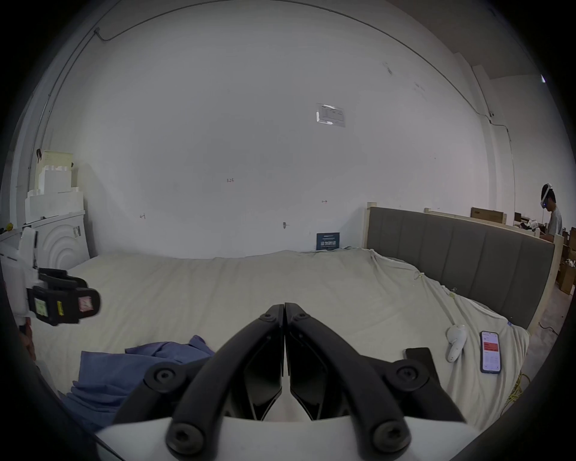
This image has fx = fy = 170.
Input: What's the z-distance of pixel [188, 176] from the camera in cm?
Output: I'd say 90.7 cm.
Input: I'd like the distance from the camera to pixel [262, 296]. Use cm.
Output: It's about 57.3 cm away.
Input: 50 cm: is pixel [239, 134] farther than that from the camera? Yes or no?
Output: Yes.
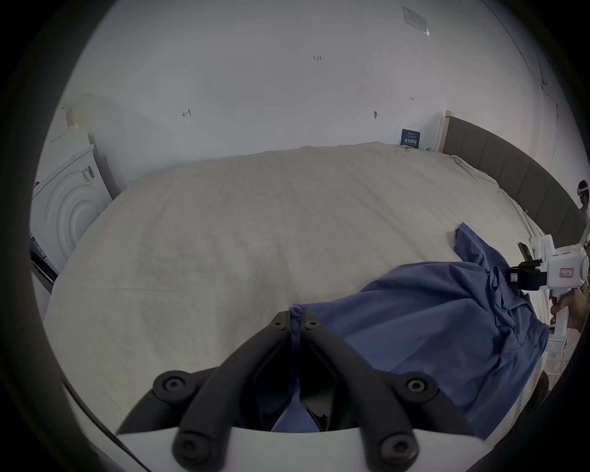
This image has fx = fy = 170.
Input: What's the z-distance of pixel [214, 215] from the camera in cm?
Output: I'd say 35.5 cm.
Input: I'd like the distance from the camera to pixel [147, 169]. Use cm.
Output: It's about 69.8 cm away.
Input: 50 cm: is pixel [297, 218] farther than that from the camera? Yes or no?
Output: No.
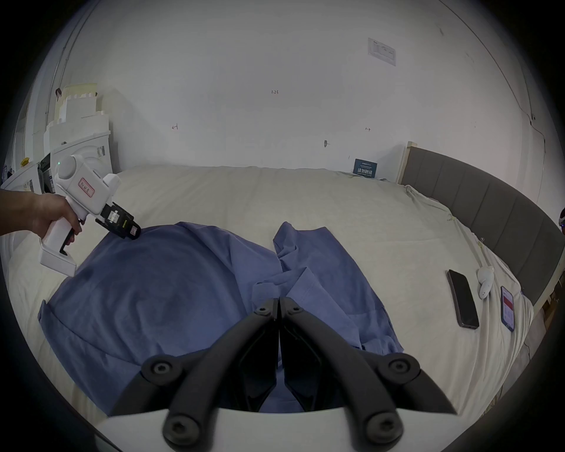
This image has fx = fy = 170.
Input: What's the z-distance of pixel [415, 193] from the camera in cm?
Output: I'd say 69.9 cm.
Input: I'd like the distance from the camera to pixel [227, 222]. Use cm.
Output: It's about 36.1 cm away.
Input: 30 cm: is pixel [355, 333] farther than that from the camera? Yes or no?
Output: No.
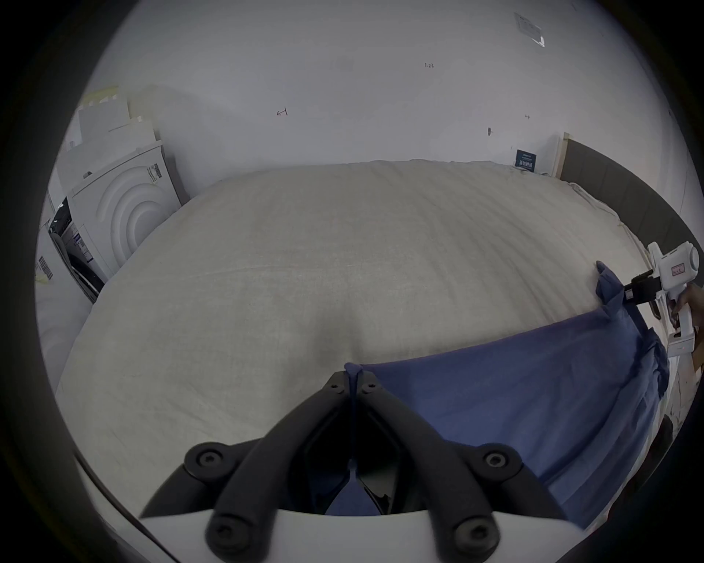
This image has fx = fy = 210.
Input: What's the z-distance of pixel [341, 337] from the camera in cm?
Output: I'd say 20.3 cm.
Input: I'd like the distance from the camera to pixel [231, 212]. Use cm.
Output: It's about 46.1 cm away.
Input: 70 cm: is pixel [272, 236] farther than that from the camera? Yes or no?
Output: No.
